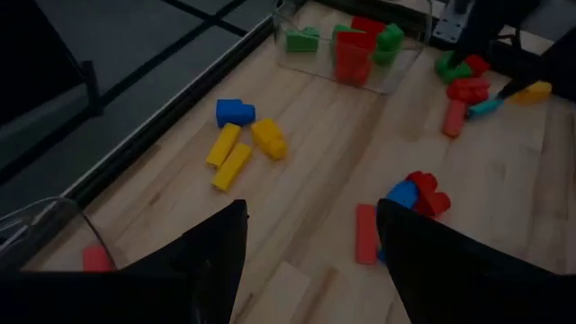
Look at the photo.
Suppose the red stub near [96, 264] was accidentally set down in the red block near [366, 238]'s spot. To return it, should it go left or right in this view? left
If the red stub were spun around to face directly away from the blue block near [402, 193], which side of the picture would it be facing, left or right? left
